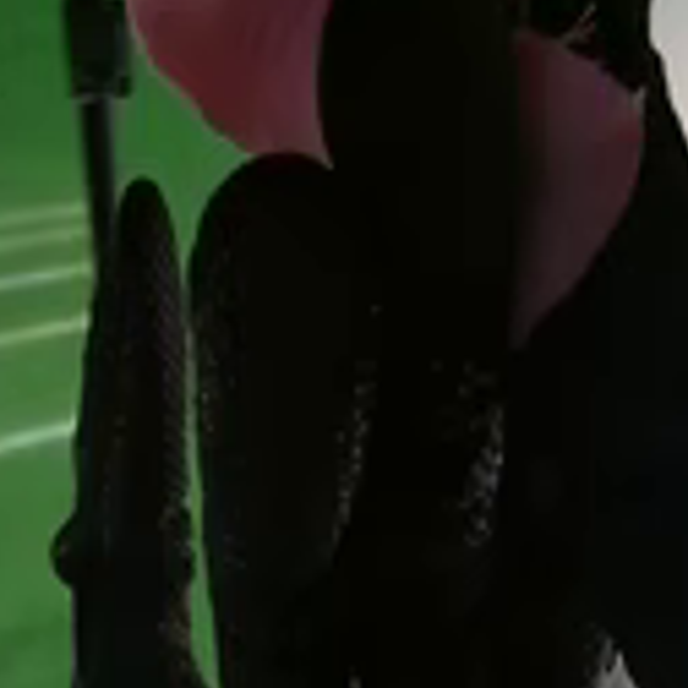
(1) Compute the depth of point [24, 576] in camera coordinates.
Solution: 1178 mm
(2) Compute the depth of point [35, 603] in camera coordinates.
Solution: 1195 mm
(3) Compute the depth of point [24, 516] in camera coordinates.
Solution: 1160 mm
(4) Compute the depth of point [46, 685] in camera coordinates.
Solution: 1225 mm
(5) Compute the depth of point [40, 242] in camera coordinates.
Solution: 1097 mm
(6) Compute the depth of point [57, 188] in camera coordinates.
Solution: 1096 mm
